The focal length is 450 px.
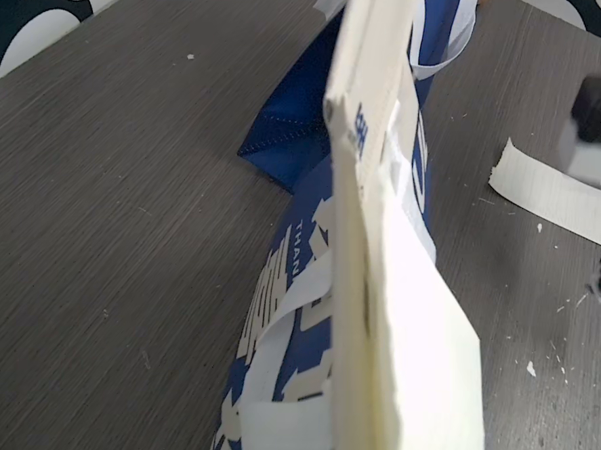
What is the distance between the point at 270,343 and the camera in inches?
6.90

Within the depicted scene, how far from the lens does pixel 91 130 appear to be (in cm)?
41.8

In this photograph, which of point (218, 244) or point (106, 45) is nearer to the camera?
point (218, 244)

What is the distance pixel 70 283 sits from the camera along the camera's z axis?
34.6 cm

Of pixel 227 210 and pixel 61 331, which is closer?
pixel 61 331

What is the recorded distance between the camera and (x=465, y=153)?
0.456 meters

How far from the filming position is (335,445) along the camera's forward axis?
0.239 feet

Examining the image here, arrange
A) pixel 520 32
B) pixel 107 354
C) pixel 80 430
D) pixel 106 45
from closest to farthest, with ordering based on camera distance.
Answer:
pixel 80 430 → pixel 107 354 → pixel 106 45 → pixel 520 32

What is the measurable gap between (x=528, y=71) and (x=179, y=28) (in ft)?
1.376

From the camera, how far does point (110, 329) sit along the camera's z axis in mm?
331

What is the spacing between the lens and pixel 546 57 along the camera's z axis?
0.564m

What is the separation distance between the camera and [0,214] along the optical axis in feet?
1.211

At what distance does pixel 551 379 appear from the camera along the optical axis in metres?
0.340

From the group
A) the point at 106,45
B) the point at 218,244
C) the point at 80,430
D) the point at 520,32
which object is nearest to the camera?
the point at 80,430

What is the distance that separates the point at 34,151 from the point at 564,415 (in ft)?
1.525

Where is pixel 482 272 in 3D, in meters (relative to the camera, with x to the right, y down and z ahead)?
(0.162, 0.039, 0.384)

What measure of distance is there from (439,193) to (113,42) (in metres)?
0.354

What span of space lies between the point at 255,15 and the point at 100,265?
0.325 m

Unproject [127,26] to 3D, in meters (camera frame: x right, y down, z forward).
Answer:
(-0.175, -0.194, 0.494)

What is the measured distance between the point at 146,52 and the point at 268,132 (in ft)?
0.638

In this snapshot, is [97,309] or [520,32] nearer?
[97,309]

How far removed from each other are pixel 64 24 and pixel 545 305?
534mm

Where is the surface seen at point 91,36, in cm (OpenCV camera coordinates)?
(-20.4, -17.7, 47.8)
